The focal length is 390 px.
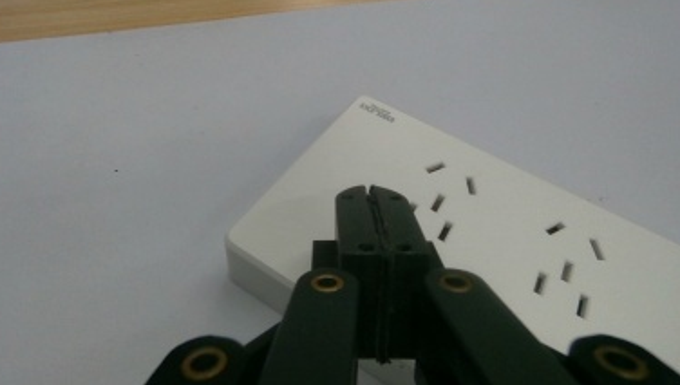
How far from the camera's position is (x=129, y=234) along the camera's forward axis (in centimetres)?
13.7

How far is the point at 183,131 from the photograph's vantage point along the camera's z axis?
0.560 feet

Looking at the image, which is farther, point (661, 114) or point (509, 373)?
point (661, 114)

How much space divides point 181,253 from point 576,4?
12.52 inches

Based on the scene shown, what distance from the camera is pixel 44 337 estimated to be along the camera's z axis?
4.47 inches

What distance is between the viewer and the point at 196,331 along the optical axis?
0.120 metres

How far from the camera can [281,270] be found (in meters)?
0.110

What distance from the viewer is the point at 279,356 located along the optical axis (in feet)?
0.175

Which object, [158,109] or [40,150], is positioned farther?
[158,109]

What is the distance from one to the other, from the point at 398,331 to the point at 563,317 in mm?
62

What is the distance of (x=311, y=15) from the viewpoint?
241 millimetres

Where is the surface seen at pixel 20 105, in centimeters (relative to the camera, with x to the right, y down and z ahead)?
(-14.2, -3.9, 16.9)

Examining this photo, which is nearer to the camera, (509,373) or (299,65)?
(509,373)

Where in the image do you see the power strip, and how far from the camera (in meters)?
(503, 244), 0.125 meters

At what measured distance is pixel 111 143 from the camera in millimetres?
162

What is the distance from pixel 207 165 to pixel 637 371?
0.484 ft

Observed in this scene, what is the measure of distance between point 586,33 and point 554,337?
0.791 ft

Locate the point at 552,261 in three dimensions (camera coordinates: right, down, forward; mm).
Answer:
(66, 21, 123)
